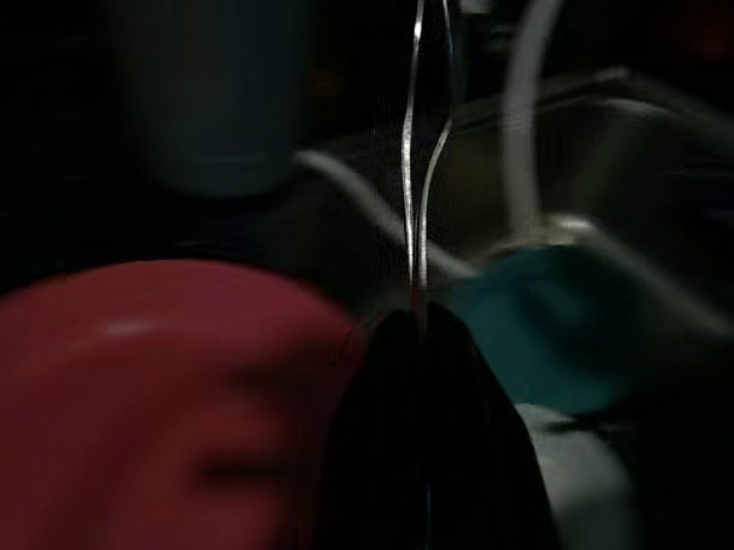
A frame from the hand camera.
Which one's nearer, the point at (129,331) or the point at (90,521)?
That would be the point at (90,521).
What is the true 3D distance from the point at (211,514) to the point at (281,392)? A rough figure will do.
The distance is about 6 centimetres.
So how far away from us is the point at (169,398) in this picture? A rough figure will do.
It's 21 centimetres away.
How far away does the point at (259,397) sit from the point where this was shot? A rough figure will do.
Maybe 22 centimetres.
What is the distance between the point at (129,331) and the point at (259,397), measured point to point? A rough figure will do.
Close to 7 centimetres.
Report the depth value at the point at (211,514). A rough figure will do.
Close to 18 centimetres.
